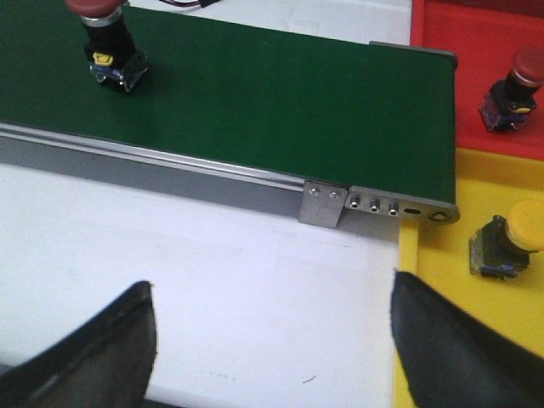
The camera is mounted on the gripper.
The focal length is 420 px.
What's the remaining forward stroke to the yellow tray at (494, 182), in cm?
27 cm
sideways offset the red button at (529, 57) vs gripper
Give it in cm.
right 22 cm
Would you say the yellow tray at (494, 182) is left or right of the gripper?
right
Say the depth of the yellow button at (525, 214). Give it in cm.
29 cm
Please report the up or down distance, in the wrist camera image, between the gripper's pointing line and the red button at (529, 57). Give it in cm.
up 5 cm
So how far away from us is the red button at (529, 57) in this picture, in cm?
36 cm
